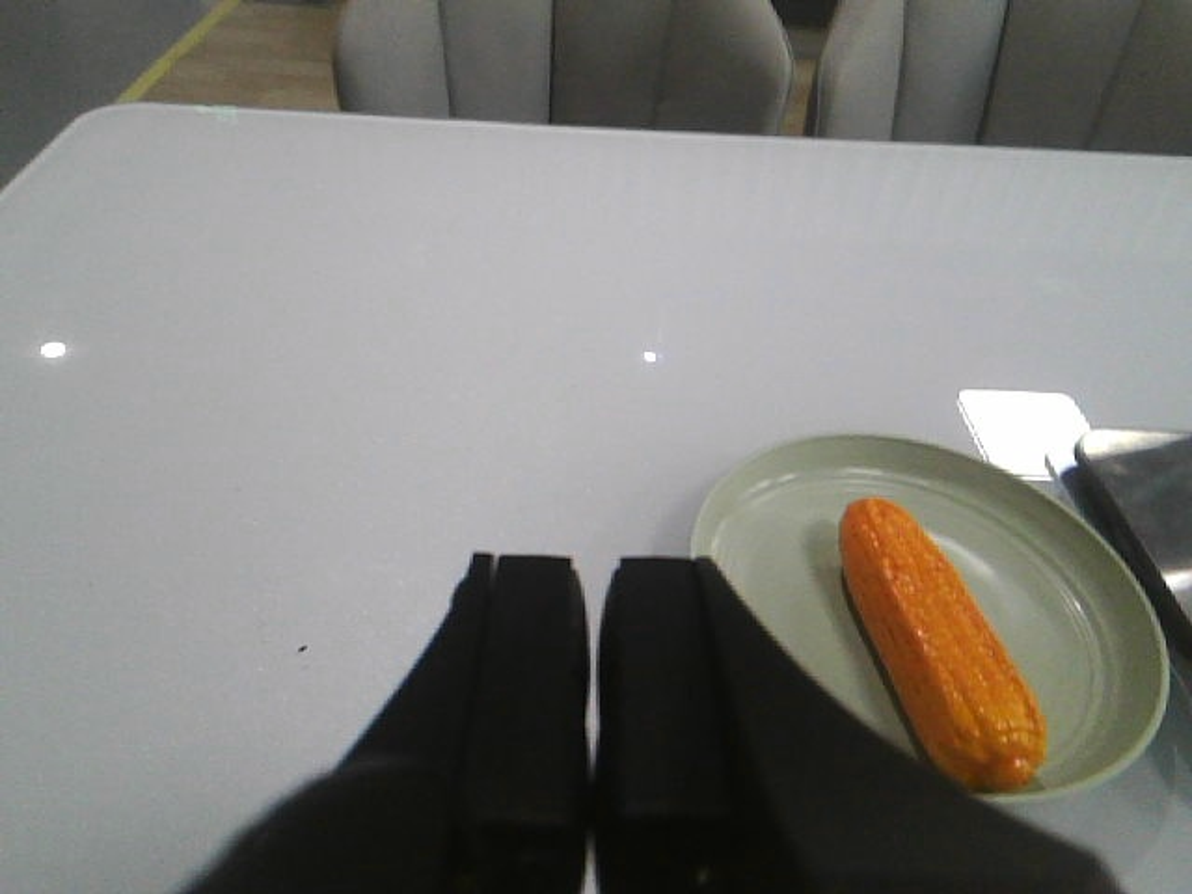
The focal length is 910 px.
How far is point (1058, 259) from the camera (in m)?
0.71
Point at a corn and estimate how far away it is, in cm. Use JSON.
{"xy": [975, 716], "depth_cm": 32.8}
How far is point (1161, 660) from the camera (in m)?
0.37
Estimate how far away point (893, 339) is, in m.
0.61
